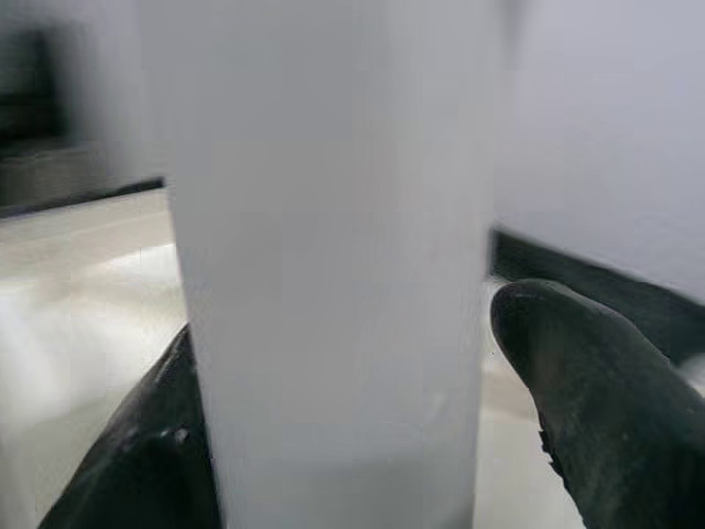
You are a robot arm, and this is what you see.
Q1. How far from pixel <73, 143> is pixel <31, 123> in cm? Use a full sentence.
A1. The vector from pixel <31, 123> to pixel <73, 143> has a length of 6.8 cm.

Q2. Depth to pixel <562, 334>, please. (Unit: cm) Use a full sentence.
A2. In this image, the depth of pixel <562, 334> is roughly 7.3 cm.

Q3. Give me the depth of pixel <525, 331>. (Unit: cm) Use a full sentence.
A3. The z-distance from the camera to pixel <525, 331> is 8.2 cm.

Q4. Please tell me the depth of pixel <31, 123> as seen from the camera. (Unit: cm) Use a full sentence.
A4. The image puts pixel <31, 123> at a depth of 79.6 cm.

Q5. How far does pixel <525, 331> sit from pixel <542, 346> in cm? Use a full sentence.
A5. Pixel <542, 346> and pixel <525, 331> sit about 0.6 cm from each other.

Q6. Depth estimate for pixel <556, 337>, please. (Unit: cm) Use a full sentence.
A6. The distance between the lens and pixel <556, 337> is 7.4 cm.

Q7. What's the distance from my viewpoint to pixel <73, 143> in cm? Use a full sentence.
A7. The depth of pixel <73, 143> is 83.4 cm.

